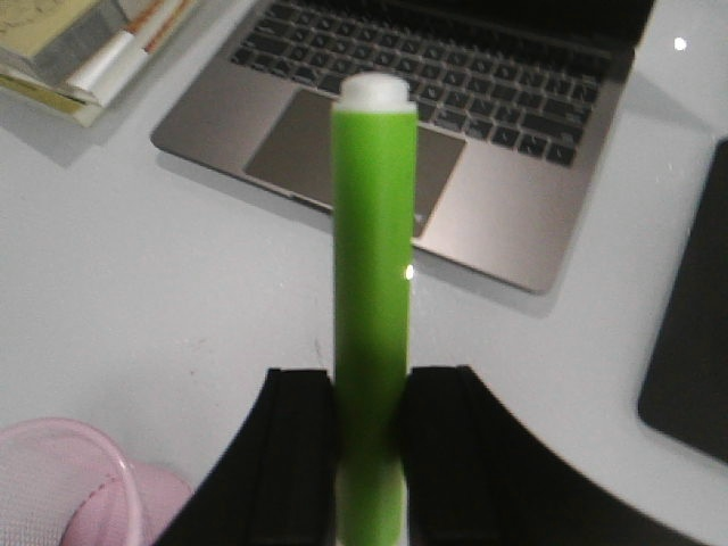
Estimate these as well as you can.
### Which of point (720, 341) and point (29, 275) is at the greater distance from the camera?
point (29, 275)

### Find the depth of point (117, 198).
~41.0 centimetres

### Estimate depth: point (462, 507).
~7.9 centimetres

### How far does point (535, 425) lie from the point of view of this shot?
~30.7 centimetres

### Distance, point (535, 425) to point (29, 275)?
~34.0 centimetres

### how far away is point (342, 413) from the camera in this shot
~10.6 centimetres

